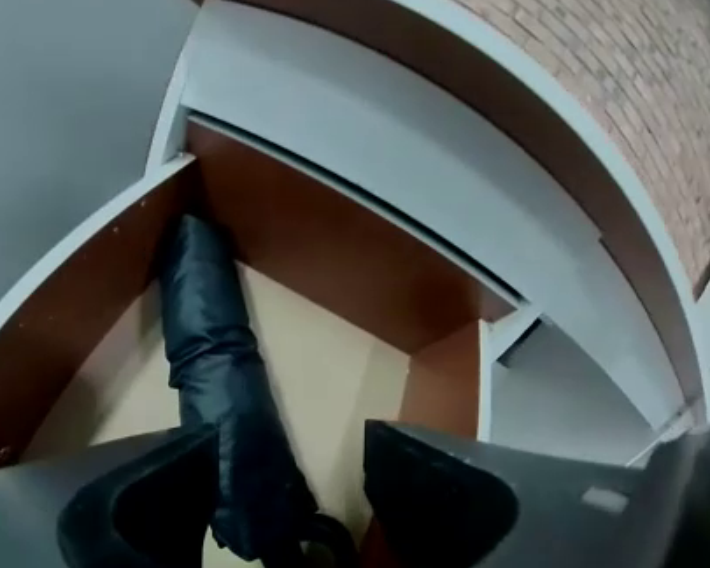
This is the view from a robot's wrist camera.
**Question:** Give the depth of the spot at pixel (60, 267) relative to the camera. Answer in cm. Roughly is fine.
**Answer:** 9 cm

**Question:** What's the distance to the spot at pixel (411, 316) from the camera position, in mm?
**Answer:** 252 mm

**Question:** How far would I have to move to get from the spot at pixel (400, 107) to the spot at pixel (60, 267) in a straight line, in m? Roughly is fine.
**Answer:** 0.22 m

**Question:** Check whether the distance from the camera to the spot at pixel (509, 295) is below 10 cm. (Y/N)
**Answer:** N

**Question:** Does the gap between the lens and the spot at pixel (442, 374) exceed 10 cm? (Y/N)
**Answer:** Y

